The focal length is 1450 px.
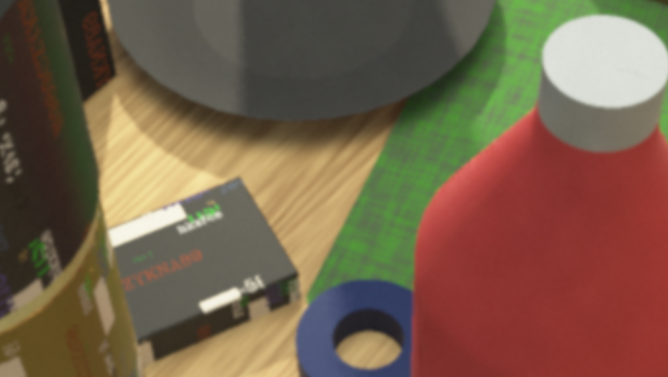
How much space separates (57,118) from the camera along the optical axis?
29.9cm

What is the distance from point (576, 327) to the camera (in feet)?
1.209

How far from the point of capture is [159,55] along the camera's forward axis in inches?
29.87

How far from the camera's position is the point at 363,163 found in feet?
2.398

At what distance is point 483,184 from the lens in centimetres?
37.9

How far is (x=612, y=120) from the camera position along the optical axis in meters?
0.337

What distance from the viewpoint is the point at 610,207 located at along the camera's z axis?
1.166 feet
